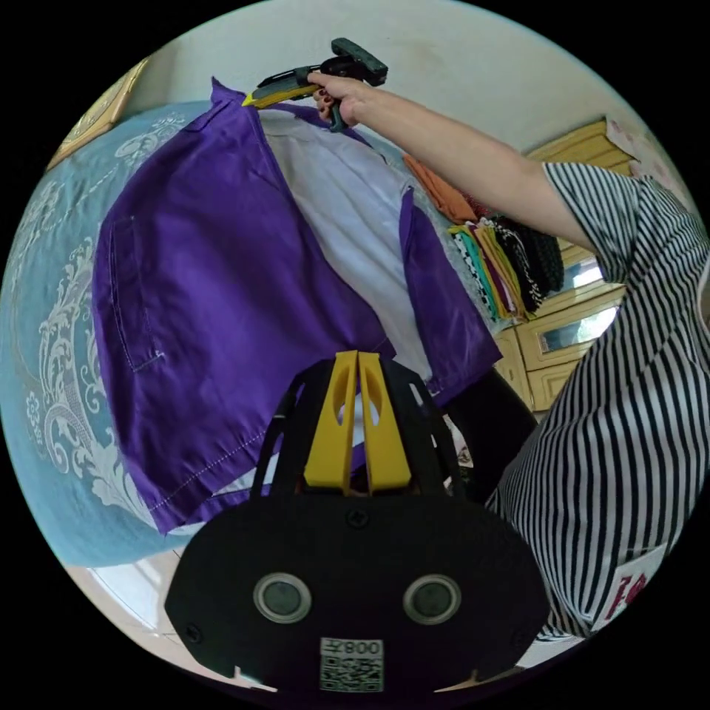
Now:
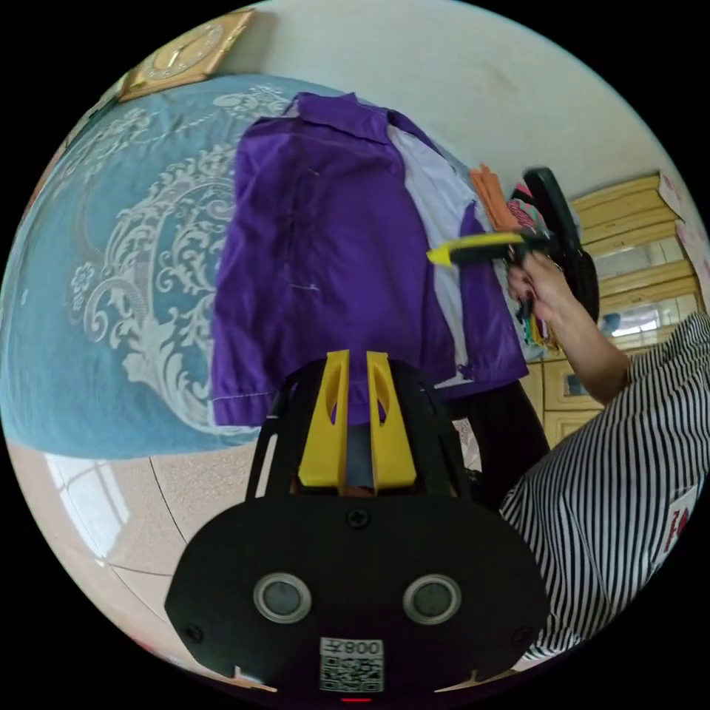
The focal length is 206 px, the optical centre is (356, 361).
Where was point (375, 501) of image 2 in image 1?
on the gripper
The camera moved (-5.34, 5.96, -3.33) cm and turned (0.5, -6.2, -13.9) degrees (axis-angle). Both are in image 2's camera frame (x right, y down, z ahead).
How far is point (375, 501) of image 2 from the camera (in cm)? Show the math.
Match in image 1: it moves with the camera, so can't triangulate
Estimated depth ~ 5.0 cm
